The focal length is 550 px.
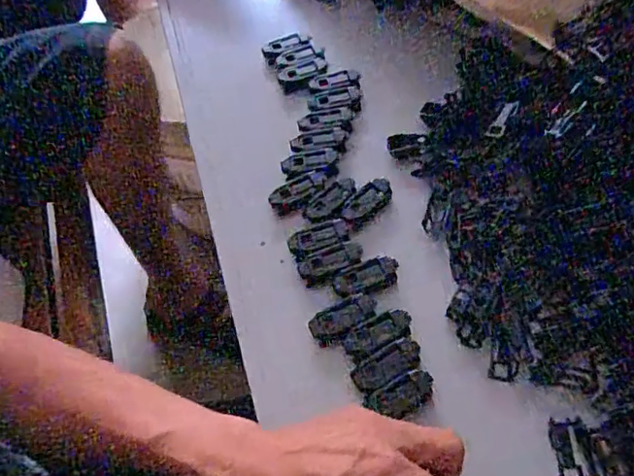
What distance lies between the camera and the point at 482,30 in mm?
507

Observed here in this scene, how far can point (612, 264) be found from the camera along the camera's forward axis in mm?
374

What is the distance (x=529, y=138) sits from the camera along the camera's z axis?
434mm

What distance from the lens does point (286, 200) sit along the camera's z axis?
45.2cm

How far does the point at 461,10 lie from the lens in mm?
518

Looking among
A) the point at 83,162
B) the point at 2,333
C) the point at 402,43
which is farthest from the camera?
the point at 83,162

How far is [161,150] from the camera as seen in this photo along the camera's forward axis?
868mm

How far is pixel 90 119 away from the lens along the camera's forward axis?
79.2 centimetres

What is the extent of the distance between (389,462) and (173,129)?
0.689 m

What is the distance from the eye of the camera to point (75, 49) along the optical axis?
0.686 meters

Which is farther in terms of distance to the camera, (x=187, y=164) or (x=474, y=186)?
(x=187, y=164)

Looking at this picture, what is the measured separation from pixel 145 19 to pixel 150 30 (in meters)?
0.019

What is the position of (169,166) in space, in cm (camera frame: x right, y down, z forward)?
(-24.0, -11.6, 89.1)

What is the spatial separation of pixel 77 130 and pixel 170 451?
62.0 centimetres

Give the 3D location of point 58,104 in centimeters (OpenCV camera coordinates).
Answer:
(-35.7, -18.4, 75.8)

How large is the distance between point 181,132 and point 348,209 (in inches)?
19.71

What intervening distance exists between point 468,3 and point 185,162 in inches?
20.83

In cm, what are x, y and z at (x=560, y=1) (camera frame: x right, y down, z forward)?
(21.7, -21.0, 48.5)

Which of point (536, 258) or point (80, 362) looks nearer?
point (80, 362)

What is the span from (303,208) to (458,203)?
0.124m

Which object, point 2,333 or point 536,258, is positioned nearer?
point 2,333

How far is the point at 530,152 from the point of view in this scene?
43.0 cm

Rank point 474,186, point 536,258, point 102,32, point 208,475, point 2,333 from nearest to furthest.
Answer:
point 208,475, point 2,333, point 536,258, point 474,186, point 102,32
